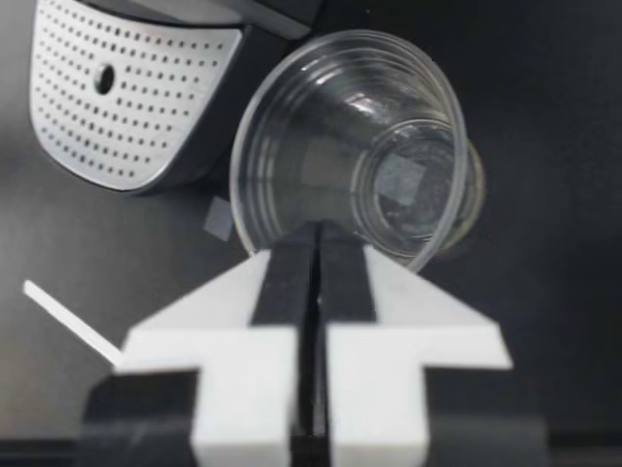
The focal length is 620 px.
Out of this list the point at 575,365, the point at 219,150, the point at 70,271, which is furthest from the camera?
the point at 70,271

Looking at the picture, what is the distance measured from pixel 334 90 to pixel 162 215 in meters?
0.160

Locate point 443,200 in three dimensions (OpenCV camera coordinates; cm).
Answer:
(5.6, -1.7, 25.7)

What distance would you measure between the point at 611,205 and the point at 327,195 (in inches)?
4.36

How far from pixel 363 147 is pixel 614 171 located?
0.099 meters

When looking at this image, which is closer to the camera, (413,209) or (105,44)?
(413,209)

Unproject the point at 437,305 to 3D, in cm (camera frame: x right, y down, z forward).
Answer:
(1.6, 0.8, 7.7)

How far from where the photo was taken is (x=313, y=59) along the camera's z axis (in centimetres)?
21.8

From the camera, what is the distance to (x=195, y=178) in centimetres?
34.0

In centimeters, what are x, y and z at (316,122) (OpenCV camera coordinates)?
(0.3, -4.8, 24.8)

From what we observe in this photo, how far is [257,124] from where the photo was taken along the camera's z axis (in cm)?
23.0

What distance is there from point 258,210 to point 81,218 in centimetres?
21.2

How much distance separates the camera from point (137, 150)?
0.330 meters

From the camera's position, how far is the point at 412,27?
273 millimetres

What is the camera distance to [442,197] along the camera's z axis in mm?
257

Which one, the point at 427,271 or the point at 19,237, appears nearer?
the point at 427,271

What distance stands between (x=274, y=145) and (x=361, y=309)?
0.171 m

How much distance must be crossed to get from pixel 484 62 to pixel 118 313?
0.250 m

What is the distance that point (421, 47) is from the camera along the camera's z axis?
0.886ft

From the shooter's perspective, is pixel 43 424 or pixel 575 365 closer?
pixel 575 365

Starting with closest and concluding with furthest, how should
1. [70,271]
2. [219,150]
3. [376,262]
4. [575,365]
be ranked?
1. [376,262]
2. [575,365]
3. [219,150]
4. [70,271]

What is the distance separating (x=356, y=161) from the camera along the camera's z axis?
27.2 cm

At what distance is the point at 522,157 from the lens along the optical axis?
24.1cm
